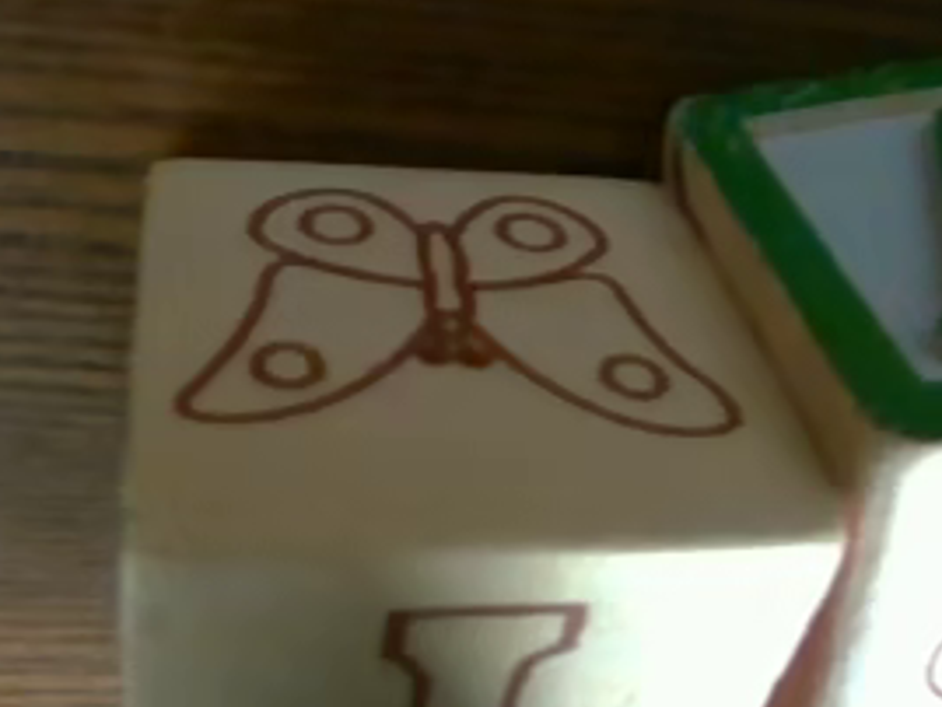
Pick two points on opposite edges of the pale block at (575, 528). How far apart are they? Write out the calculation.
True span ≈ 2.9 cm
Endpoints: (127, 528), (842, 528)
Span in pixels = 842 - 127 = 715 px
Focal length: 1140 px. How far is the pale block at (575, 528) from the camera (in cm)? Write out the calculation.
Distance from the camera = focal length * true span / span in pixels = 1140 * 2.9 / 715 = 4.6 cm
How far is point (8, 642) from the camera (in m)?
0.092
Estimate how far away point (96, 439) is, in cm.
8.0
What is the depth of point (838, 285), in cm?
5.3
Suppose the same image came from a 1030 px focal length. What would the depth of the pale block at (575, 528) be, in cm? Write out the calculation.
Distance from the camera = focal length * true span / span in pixels = 1030 * 2.9 / 715 = 4.2 cm
